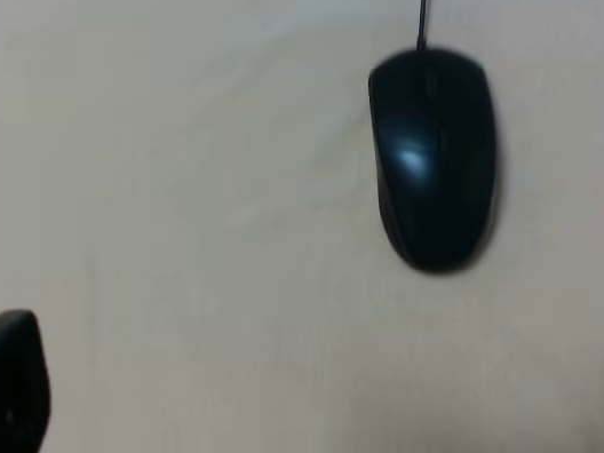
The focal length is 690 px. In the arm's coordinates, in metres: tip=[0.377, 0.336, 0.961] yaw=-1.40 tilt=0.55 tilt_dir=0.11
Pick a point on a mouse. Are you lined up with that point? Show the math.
Mouse: at (434, 155)
Spot straight below the gripper: (292, 308)
Error right in the image ≈ 0.066 m
Error up in the image ≈ 0.071 m
Image right, in the arm's axes = (cos(yaw), sin(yaw)) = (cos(-1.40), sin(-1.40)) = (0.170, -0.985)
Image up, in the arm's axes = (-sin(yaw), cos(yaw)) = (0.985, 0.170)
Move = error right · image right + error up · image up = 0.066 · (0.170, -0.985) + 0.071 · (0.985, 0.170) = (0.081, -0.053) m
Target = tip + move = (0.377, 0.336) + (0.081, -0.053) = (0.458, 0.283) m
Distance to move = √(0.081² + (-0.053)²) = 0.097 m
Lined up (within 0.02 m)? 0.097 ≥ 0.02, so no
